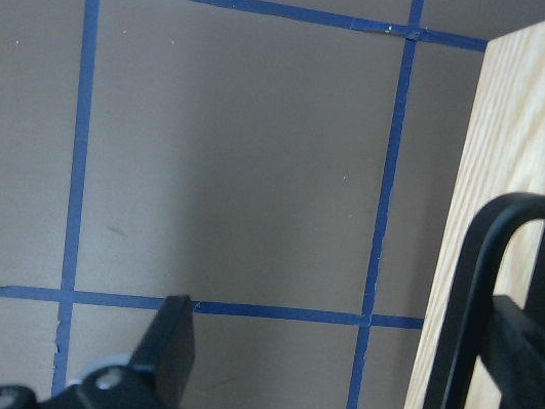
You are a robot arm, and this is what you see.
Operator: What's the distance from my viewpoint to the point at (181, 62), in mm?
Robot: Around 365 mm.
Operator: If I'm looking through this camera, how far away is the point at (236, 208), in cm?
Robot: Around 38.4 cm.
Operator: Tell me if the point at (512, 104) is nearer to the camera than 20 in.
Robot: Yes.
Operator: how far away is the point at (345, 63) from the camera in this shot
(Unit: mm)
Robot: Around 372 mm.
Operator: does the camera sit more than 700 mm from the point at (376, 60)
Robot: No.
